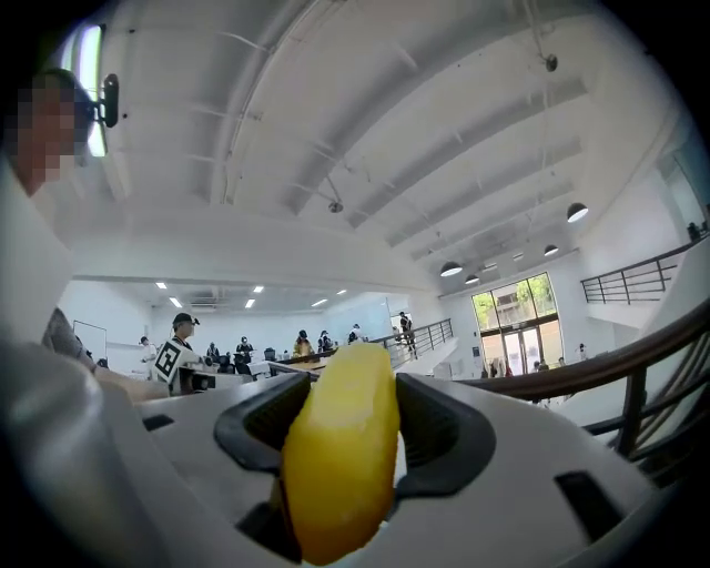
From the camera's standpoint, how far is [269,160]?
1838 millimetres

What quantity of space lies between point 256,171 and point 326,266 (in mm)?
1977

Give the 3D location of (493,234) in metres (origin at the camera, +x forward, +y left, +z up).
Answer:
(4.507, -4.634, 1.820)

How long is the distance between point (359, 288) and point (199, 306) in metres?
5.803

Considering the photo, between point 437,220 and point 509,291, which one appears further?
point 509,291

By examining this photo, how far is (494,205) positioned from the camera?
332.6 centimetres

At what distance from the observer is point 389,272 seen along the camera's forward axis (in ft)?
14.846

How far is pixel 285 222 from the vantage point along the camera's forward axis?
9.160ft

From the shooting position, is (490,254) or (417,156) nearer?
(417,156)

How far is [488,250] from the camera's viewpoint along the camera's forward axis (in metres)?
5.244

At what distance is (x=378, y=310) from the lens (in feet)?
19.028

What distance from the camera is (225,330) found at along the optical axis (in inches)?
205.13

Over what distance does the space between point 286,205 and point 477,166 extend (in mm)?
3804

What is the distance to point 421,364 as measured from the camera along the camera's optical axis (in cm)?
435.4

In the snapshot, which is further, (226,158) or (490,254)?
(490,254)

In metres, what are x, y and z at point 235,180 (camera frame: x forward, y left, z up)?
(1.715, 1.559, 1.440)

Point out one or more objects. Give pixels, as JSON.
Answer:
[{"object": "cob", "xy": [340, 454]}]

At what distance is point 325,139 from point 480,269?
6.371 meters
